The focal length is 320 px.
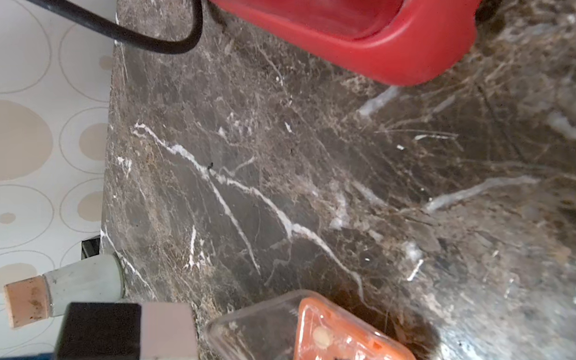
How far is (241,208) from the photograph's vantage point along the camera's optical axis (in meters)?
0.232

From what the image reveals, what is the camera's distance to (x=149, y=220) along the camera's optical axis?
35.4 centimetres

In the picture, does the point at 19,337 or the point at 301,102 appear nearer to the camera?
the point at 301,102

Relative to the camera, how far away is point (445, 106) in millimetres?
128

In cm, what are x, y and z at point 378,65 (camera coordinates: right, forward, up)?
(3.3, 11.6, 3.8)

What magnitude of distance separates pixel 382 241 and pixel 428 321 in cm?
3.9

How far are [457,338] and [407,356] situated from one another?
0.025 metres

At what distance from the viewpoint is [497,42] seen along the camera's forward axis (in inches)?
4.47

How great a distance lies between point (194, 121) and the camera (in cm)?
26.8

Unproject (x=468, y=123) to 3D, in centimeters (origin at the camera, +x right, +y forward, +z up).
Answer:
(7.1, 12.2, 2.0)

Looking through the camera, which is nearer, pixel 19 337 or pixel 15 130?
pixel 15 130

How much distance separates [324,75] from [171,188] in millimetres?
201

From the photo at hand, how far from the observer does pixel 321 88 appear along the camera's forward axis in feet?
0.565

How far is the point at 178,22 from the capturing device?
0.273 m

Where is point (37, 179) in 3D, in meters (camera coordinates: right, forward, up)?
(-0.350, 0.471, -0.001)

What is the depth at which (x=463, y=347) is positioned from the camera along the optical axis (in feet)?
0.419

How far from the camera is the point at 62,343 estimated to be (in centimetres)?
10.7

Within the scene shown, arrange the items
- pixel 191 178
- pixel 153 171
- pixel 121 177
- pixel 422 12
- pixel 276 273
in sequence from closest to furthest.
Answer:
pixel 422 12, pixel 276 273, pixel 191 178, pixel 153 171, pixel 121 177

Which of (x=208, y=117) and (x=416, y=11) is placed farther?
(x=208, y=117)

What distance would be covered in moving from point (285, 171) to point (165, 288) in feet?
0.744

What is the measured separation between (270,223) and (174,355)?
0.108 metres

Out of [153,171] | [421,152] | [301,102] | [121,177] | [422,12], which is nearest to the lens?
[422,12]

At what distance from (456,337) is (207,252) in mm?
201
